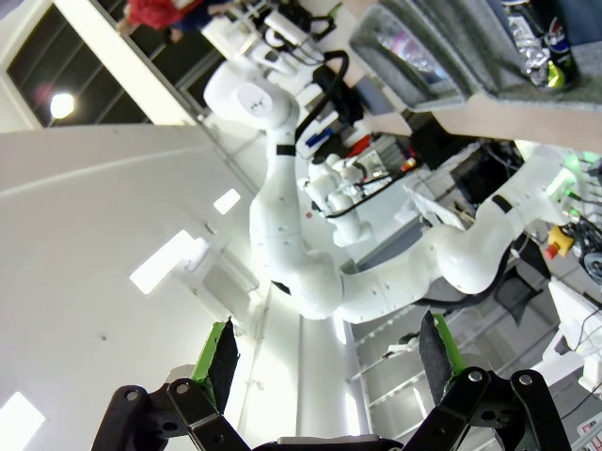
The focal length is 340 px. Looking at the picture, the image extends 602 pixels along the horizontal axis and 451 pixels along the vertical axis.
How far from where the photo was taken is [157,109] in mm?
5336

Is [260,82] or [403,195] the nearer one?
[260,82]

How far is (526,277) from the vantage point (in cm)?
232.3

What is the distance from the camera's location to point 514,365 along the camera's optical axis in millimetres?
2532

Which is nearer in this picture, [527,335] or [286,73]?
[286,73]

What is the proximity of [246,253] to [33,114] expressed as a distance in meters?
5.590

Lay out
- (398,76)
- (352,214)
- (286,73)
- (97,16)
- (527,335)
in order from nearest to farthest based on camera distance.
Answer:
(286,73) → (398,76) → (352,214) → (527,335) → (97,16)

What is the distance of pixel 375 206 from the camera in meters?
2.556

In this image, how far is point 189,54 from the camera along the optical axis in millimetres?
5301

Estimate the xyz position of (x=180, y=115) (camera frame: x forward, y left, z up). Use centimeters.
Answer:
(539.0, 201.6, 203.5)

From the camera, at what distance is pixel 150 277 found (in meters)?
2.224

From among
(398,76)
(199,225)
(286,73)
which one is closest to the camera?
(286,73)

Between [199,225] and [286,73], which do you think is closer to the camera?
[286,73]

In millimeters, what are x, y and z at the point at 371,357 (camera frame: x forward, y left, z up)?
(3972, -878, -1495)

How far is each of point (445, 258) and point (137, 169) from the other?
9.972 feet

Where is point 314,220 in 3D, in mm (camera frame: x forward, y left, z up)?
(5835, -264, 247)

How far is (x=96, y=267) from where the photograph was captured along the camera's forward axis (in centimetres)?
183.6

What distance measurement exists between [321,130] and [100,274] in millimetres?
4492

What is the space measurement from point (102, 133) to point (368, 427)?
150.83 inches

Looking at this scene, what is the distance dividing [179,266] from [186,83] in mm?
4218

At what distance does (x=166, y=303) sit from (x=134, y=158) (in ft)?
5.463

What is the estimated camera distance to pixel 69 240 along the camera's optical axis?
5.755ft

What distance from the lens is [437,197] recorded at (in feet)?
9.402
